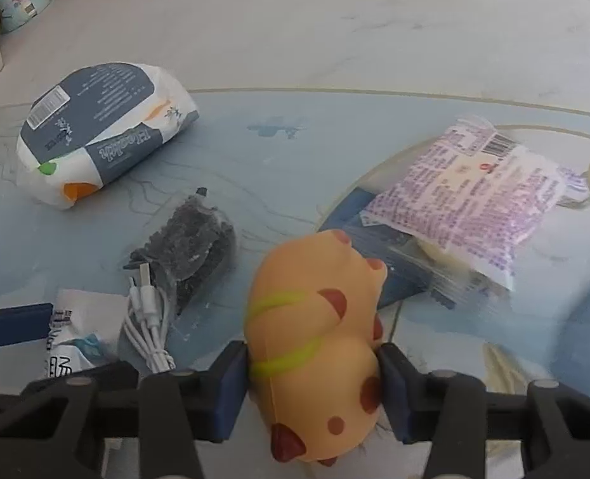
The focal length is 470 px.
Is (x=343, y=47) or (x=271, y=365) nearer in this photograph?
(x=271, y=365)

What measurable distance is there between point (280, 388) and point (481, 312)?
0.109 metres

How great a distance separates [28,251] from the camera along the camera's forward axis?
27.7 cm

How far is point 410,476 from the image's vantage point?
0.518 ft

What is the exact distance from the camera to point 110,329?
207 millimetres

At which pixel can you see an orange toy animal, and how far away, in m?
(313, 317), 0.132 m

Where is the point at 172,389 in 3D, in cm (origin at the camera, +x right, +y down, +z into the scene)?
(-2.5, 3.0, 9.0)

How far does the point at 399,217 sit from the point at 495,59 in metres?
0.184

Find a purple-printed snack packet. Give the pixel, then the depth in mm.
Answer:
(472, 196), 177 mm

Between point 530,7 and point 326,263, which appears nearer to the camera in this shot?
point 326,263

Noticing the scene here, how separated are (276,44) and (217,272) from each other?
212 millimetres

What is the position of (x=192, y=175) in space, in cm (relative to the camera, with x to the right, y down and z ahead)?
(-6.3, -3.9, 28.3)

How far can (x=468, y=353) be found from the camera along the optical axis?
0.183 metres

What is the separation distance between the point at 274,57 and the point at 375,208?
199 mm

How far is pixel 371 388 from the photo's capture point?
12.6cm

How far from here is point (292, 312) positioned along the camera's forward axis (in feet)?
0.436

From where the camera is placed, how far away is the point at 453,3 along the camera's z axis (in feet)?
1.150

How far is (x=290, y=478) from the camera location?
165 millimetres

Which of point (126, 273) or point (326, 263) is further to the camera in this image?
point (126, 273)
